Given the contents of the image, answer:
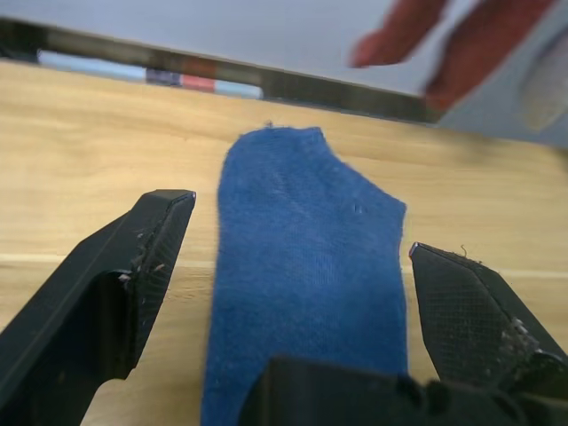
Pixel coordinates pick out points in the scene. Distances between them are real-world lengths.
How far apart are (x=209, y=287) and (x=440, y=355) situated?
9.7cm

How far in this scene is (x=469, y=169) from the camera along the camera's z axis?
211mm

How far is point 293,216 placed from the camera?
174mm

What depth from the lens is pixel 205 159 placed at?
18.4 cm

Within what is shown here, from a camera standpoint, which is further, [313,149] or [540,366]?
[313,149]

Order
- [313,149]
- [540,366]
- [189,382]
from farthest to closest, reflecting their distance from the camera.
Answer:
1. [313,149]
2. [189,382]
3. [540,366]

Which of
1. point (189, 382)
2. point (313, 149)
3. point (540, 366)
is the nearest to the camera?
point (540, 366)

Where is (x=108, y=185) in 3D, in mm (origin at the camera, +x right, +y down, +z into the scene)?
(-83, -13, 169)

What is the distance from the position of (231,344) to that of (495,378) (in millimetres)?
98

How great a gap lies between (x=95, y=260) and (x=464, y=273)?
0.258 feet

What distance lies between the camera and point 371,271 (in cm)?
16.4

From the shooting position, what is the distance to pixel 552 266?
183 mm

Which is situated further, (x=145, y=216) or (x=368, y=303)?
(x=368, y=303)

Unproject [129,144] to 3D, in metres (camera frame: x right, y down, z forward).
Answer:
(-0.079, -0.036, 0.181)

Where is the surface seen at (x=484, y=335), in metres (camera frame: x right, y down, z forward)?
(0.042, 0.025, 0.072)

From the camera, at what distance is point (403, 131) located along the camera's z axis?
222mm

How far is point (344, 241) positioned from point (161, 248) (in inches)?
4.38

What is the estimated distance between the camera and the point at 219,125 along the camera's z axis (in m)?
0.197

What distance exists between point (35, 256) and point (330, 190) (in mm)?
139

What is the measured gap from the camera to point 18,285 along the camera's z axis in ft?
0.467

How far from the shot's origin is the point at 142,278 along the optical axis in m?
0.064

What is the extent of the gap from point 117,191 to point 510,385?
6.50 inches
